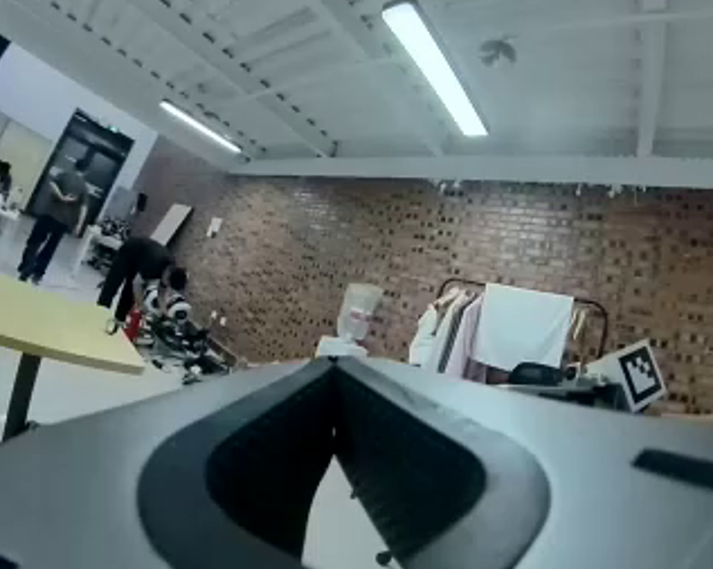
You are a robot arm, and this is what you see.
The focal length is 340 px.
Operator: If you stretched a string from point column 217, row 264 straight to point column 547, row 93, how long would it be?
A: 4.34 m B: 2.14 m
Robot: A
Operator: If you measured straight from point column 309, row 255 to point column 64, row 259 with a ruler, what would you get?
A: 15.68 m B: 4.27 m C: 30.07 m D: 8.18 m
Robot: B
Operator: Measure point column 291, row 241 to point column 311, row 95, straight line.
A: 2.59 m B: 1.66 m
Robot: B
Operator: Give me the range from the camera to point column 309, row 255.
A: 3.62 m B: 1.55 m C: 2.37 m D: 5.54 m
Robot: A
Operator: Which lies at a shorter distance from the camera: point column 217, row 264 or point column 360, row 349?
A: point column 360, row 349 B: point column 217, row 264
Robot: A
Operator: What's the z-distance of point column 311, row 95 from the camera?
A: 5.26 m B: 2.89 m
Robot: B
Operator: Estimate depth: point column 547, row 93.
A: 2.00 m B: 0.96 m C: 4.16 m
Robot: A
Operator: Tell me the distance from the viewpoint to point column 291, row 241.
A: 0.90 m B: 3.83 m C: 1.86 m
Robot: B
